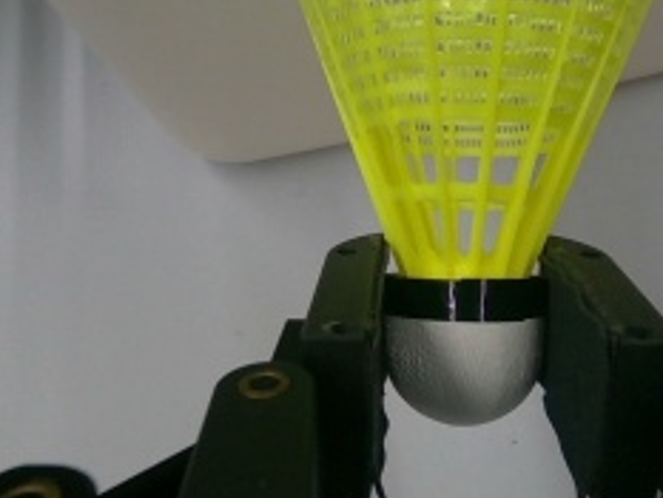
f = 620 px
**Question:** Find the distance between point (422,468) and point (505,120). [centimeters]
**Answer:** 15 cm

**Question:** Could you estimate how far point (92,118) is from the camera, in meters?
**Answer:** 0.28 m

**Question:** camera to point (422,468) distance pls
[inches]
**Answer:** 8 in

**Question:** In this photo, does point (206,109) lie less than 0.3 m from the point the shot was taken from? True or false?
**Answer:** true

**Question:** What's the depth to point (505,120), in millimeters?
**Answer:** 82 mm

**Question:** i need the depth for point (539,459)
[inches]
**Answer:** 8 in

